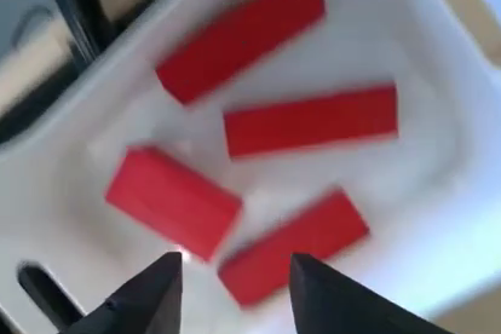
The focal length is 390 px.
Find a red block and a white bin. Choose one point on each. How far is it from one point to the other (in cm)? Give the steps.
Red block: at (266, 19), depth ≈ 17.8 cm
White bin: at (471, 190), depth ≈ 18.6 cm
Difference in the image plane ≈ 12.6 cm
Depth difference = 18.6 − 17.8 = 0.8 cm
Total distance = √(difference in the image plane² + depth difference²) = √(12.6² + 0.8²) = 12.6 cm
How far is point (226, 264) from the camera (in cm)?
21.2
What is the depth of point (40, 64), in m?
0.21
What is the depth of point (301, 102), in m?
0.17
